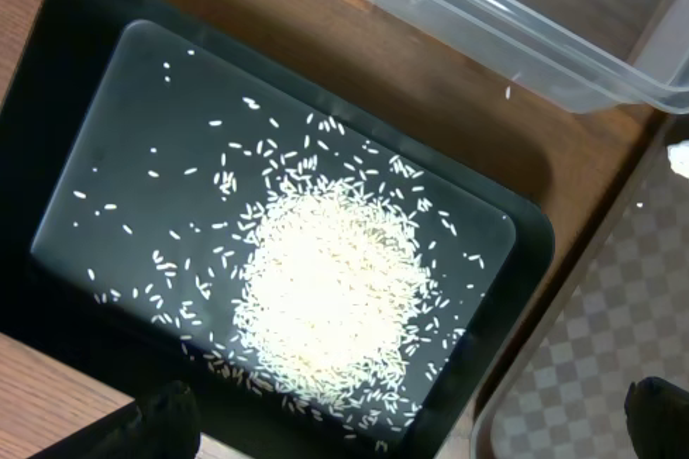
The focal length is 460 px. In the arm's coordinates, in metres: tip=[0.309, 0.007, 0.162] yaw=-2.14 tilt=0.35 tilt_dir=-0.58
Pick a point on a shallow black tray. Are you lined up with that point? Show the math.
Shallow black tray: pixel (6, 296)
Where the gripper would land: (405, 269)
Error right in the picture ≈ -0.221 m
Error up in the picture ≈ -0.017 m
Picture right, in the arm's axes = (cos(yaw), sin(yaw)) = (cos(-2.14), sin(-2.14)) = (-0.539, -0.842)
Picture up, in the arm's axes = (-sin(yaw), cos(yaw)) = (0.842, -0.539)
Move = error right * picture right + error up * picture up = -0.221 * (-0.539, -0.842) + (-0.017) * (0.842, -0.539) = (0.105, 0.195) m
New position = tip + move = (0.309, 0.007) + (0.105, 0.195) = (0.414, 0.202) m
Distance to move = sqrt(0.105^2 + 0.195^2) = 0.221 m
Lined up (within 0.02 m)? 0.221 >= 0.02, so no
